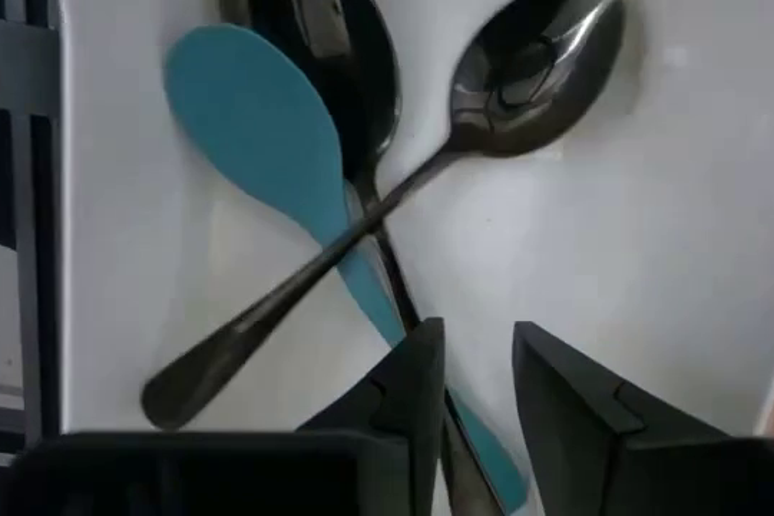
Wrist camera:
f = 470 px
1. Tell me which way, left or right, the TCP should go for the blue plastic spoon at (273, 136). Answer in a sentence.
For alignment with the blue plastic spoon at (273, 136), the direction of travel is left.
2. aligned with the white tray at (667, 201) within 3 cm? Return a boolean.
False
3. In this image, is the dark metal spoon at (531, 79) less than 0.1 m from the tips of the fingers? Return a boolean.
True
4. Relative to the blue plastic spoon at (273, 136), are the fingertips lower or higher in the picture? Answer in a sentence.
In the picture, the fingertips appear lower than the blue plastic spoon at (273, 136).
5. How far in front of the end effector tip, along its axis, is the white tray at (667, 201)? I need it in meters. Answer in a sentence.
To be level with the white tray at (667, 201), the gripper must still advance 0.051 m.
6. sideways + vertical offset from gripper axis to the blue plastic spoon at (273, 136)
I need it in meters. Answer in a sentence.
The sideways and vertical offset from the gripper's axis to the blue plastic spoon at (273, 136) is 0.056 m left and 0.043 m up.
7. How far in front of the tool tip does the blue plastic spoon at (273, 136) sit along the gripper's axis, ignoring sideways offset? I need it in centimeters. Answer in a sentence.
Moving straight along its axis, the tool tip reaches the level of the blue plastic spoon at (273, 136) after 3.4 cm.
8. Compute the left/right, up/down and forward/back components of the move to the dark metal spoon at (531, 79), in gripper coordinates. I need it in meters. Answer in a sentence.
The hand-frame displacement from the fingertips to the dark metal spoon at (531, 79) is 0.014 m right, 0.058 m up and 0.039 m forward.
